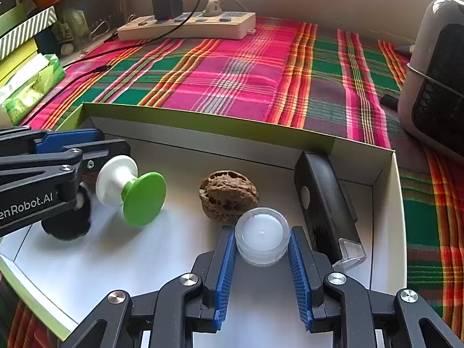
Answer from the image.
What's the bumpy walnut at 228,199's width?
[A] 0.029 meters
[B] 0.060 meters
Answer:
[A] 0.029 meters
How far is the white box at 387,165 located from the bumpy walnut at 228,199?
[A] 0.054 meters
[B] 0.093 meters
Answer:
[B] 0.093 meters
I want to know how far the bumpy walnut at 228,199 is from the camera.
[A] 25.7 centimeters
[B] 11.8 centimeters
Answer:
[B] 11.8 centimeters
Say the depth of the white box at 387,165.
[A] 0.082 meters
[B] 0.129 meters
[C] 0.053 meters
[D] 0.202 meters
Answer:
[B] 0.129 meters
